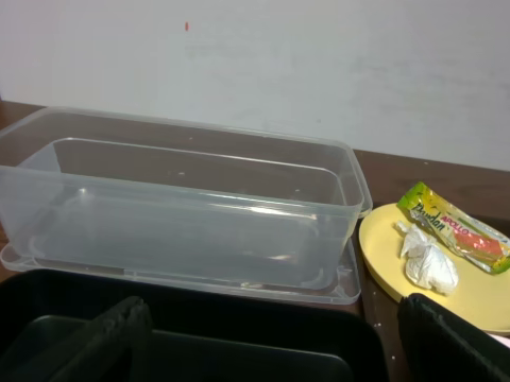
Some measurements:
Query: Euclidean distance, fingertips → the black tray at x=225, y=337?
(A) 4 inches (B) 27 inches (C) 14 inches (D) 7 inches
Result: D
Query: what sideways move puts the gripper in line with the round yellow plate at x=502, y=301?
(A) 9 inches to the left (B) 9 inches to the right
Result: B
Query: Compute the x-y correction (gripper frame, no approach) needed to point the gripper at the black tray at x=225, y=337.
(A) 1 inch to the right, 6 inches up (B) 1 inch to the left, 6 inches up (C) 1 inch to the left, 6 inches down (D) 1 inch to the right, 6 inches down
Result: C
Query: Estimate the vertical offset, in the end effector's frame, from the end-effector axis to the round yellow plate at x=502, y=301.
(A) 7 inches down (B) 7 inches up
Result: A
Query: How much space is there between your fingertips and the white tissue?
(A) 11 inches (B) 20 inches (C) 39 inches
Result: A
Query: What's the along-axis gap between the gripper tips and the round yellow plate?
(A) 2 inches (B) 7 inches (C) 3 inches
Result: B
